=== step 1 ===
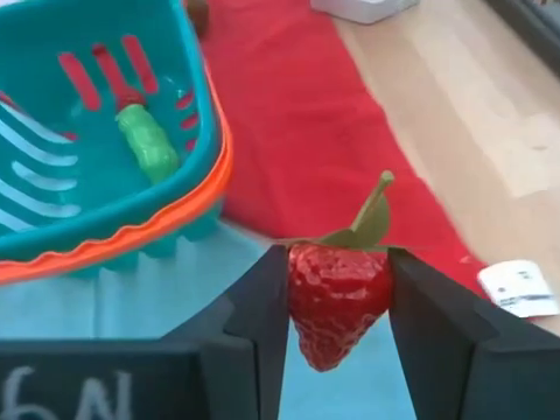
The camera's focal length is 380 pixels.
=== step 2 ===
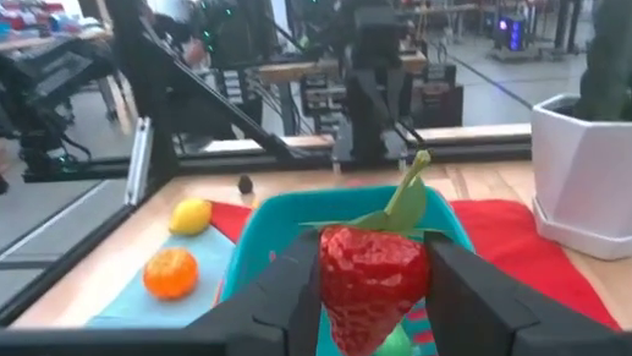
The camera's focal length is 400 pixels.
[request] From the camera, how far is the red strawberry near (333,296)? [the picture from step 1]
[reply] 9.5 cm
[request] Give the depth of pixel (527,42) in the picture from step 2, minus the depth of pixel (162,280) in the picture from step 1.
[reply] 399.6 cm
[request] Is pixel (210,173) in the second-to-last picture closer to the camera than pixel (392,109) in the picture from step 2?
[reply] yep
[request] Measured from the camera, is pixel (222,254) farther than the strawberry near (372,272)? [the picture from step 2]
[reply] yep
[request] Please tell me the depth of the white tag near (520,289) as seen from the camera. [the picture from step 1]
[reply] 23.1 cm
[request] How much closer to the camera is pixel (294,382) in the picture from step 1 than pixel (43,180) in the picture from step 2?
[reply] 54.6 cm
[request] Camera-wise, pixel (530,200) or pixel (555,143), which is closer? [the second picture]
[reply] pixel (555,143)
